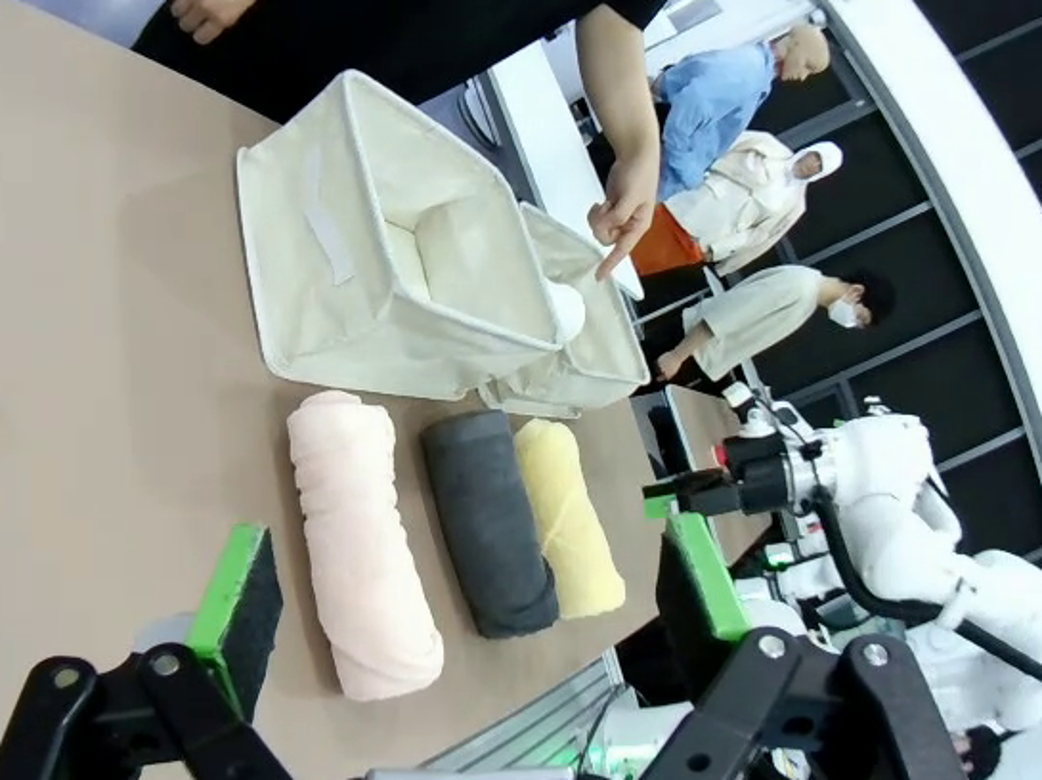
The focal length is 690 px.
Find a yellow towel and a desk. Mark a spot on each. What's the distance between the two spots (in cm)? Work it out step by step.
Yellow towel: pixel (570, 517), depth ≈ 71.9 cm
Desk: pixel (62, 373), depth ≈ 36.0 cm
Difference in the image plane ≈ 38.9 cm
Depth difference = 71.9 − 36.0 = 35.9 cm
Total distance = √(difference in the image plane² + depth difference²) = √(38.9² + 35.9²) = 52.9 cm
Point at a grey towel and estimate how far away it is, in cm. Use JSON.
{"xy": [492, 522], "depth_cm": 58.2}
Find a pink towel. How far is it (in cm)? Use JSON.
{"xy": [362, 545], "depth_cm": 43.7}
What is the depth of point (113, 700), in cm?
8.6
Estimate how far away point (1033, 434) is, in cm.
298.4
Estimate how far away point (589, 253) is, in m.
0.991
